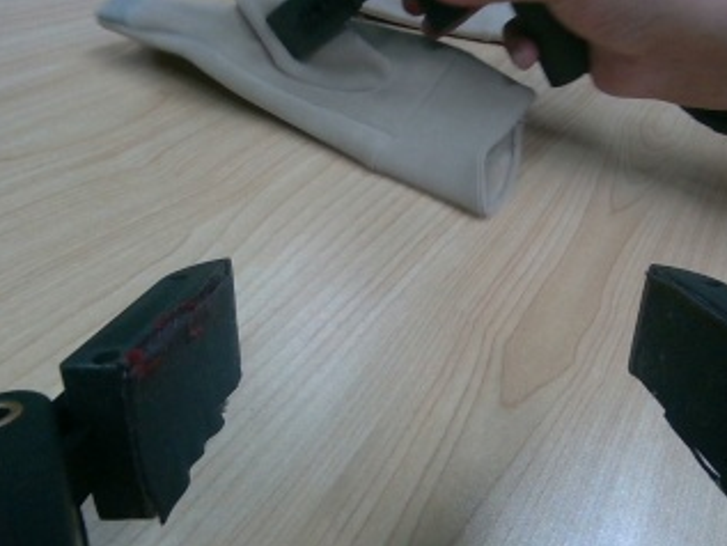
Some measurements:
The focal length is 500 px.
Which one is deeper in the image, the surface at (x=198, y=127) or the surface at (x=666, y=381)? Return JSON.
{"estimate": "surface at (x=198, y=127)"}
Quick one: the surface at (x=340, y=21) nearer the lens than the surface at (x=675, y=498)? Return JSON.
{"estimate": false}
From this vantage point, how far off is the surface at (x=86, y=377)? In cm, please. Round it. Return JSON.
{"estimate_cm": 6}
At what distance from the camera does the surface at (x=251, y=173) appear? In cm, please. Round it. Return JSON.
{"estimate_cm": 23}
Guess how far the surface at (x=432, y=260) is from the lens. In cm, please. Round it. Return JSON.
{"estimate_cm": 20}
